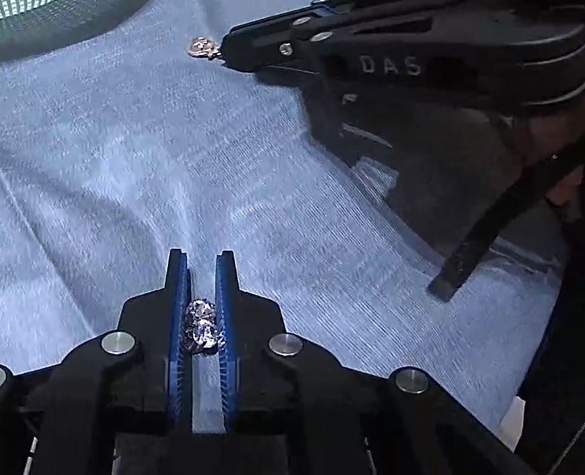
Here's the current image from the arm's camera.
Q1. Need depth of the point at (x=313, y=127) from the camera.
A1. ~16.2 cm.

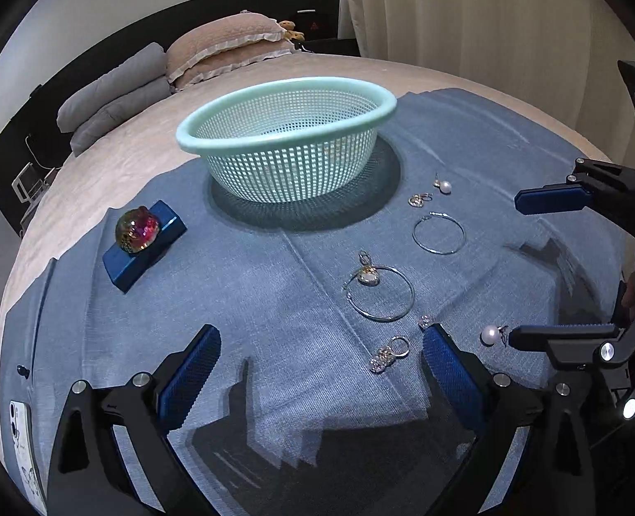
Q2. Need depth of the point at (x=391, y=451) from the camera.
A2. ~9.8 cm.

